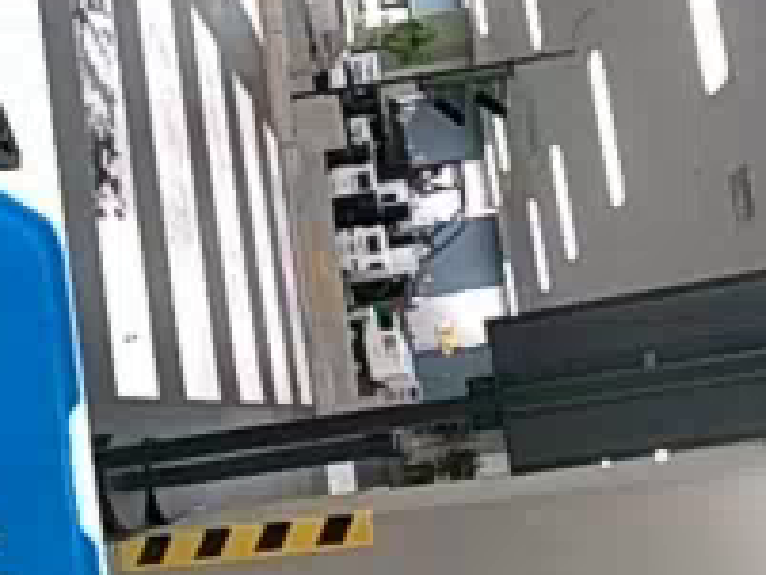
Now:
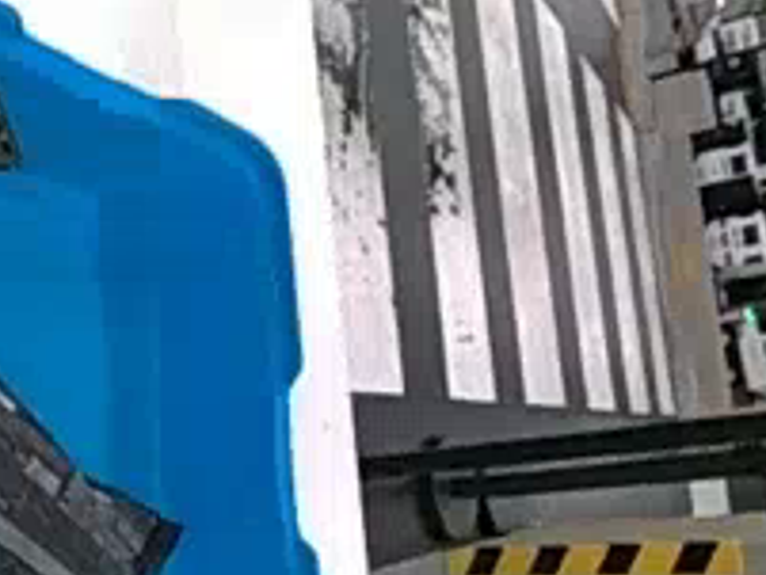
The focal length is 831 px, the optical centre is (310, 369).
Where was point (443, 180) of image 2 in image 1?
[109, 185]
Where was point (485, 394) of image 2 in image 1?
[150, 391]
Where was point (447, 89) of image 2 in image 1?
[112, 94]
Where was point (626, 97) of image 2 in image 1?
[271, 112]
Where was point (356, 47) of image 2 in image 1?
hidden
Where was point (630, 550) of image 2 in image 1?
[283, 527]
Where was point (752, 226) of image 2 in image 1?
[374, 236]
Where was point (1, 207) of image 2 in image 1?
out of view
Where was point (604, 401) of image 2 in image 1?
[253, 394]
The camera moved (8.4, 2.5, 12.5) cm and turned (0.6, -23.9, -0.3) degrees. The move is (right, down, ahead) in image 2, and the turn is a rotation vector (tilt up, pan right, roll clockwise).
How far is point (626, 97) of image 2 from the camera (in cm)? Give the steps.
In image 1: (271, 112)
Lens distortion: small
Without the rotation = (271, 112) rotated by (-0.6, 23.9, 0.3) degrees = (634, 104)
Disparity in x = 634 − 626 = 8 px, too small to triangulate
Estimated depth ≈ 608.2 cm
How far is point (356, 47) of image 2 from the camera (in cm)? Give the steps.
In image 1: hidden, so can't triangulate
Estimated depth ≈ 243.7 cm
